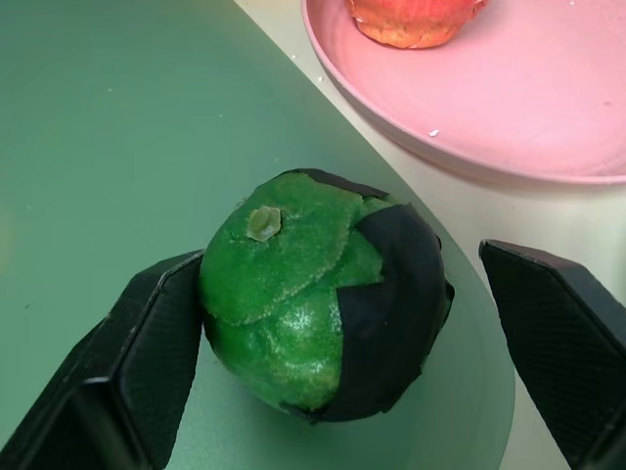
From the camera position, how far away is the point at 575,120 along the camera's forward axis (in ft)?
0.591

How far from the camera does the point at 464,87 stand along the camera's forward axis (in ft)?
0.619

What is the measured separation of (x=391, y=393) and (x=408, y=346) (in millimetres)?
10

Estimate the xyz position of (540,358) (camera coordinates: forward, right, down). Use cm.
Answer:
(7.6, 4.6, 2.5)

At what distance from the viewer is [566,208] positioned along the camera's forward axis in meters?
0.161

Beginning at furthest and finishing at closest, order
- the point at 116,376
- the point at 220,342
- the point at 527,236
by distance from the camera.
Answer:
the point at 527,236, the point at 220,342, the point at 116,376

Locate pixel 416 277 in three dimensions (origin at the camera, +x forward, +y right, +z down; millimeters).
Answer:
(74, 21, 8)

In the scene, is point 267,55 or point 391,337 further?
point 267,55

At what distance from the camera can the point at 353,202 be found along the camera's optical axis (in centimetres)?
8.1

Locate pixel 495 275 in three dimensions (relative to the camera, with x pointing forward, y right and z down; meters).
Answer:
(0.093, 0.046, 0.010)

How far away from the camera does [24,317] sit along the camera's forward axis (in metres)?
0.131

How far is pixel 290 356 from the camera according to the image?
7.1 cm

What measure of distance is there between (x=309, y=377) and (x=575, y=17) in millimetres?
251

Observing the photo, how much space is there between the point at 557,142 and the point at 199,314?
0.174m

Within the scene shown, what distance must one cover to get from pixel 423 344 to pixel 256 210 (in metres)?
0.043

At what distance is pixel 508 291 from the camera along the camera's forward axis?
88mm

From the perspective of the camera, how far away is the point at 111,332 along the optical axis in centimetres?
6.3

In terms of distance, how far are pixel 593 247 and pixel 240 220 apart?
14.6 centimetres

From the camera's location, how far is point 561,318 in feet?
0.226

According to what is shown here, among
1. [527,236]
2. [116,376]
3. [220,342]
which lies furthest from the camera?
[527,236]

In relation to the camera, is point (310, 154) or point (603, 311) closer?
point (603, 311)

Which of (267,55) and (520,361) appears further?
(267,55)

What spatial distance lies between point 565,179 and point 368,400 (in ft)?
0.447
